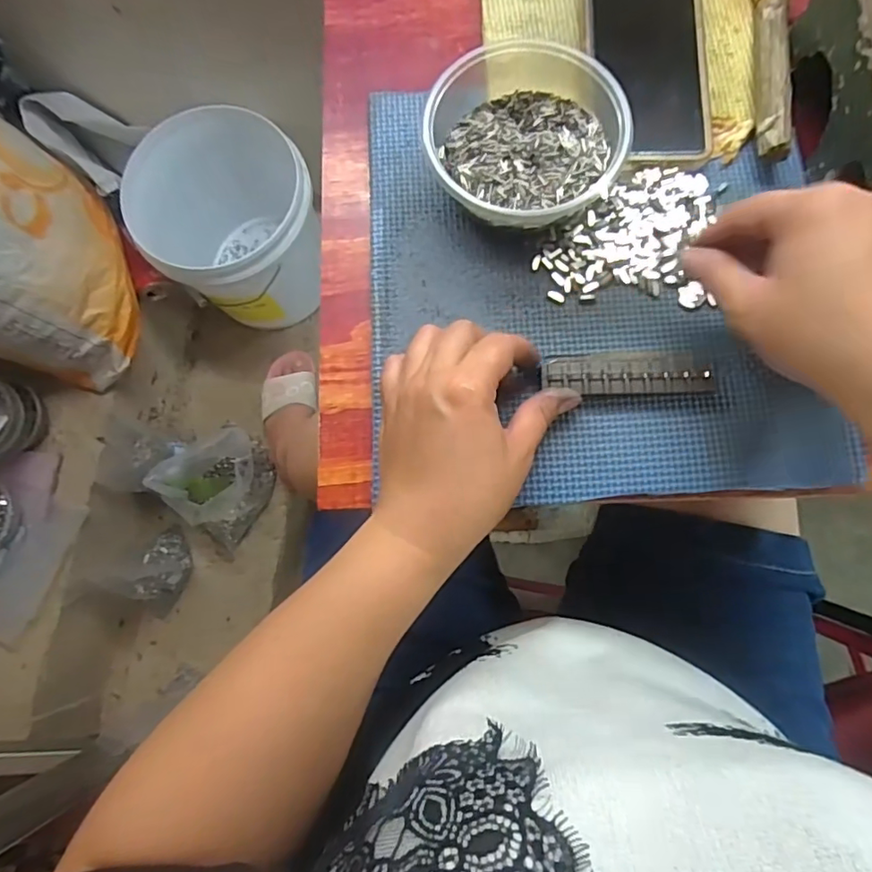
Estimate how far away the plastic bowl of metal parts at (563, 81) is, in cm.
33.1
